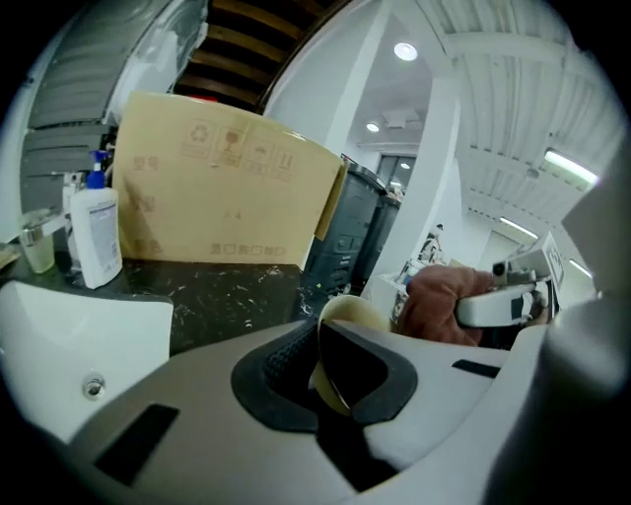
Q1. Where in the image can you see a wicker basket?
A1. not in view

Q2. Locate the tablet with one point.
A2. not in this picture

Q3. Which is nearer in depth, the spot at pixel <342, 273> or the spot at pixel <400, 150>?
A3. the spot at pixel <342, 273>

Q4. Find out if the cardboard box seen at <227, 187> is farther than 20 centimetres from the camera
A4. yes

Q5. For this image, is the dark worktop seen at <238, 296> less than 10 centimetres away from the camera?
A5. no

